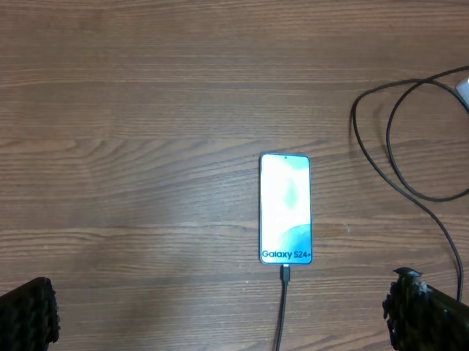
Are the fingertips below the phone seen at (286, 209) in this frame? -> Yes.
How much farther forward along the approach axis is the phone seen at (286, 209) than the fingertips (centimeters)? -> Estimated 32.9 centimeters.
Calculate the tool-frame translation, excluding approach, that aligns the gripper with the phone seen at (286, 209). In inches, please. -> It's 4.1 inches to the right and 6.7 inches down.
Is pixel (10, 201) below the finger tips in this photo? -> No.
